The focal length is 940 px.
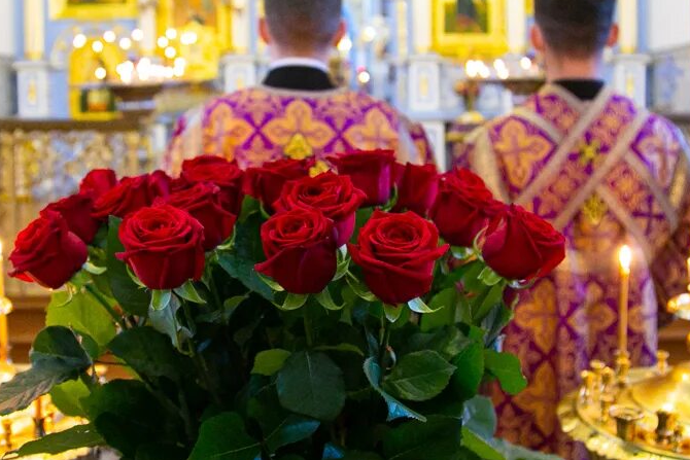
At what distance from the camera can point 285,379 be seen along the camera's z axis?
2.59 feet

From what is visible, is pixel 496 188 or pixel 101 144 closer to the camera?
pixel 496 188

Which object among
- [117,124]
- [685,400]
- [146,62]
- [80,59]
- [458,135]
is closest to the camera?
[685,400]

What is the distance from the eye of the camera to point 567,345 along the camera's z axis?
7.95 feet

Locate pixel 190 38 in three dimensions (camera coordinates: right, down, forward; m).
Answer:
(-1.65, -2.04, 9.89)

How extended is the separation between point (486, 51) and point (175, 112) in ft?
21.7

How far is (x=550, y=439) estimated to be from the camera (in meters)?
2.43

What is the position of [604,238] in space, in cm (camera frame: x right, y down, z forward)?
(64, 2, 240)

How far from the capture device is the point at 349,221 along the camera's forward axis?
78 centimetres

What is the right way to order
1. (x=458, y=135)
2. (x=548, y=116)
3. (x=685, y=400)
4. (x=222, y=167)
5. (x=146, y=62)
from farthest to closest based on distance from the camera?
(x=146, y=62)
(x=458, y=135)
(x=548, y=116)
(x=685, y=400)
(x=222, y=167)

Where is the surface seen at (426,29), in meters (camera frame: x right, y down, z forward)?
(1.10, -2.69, 12.58)

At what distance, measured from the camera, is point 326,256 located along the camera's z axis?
75 cm

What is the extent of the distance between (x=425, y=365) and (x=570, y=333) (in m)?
1.68

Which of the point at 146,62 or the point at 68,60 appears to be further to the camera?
the point at 68,60

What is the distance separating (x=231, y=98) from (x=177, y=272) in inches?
68.2

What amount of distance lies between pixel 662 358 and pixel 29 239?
3.17ft

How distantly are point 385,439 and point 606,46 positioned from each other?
1740 mm

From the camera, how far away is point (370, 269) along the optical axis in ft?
2.43

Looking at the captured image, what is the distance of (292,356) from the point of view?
32.0 inches

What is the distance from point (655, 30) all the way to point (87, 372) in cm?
1315

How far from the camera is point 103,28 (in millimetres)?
12728

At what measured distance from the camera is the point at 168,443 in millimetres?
881

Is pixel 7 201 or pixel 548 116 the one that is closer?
pixel 548 116
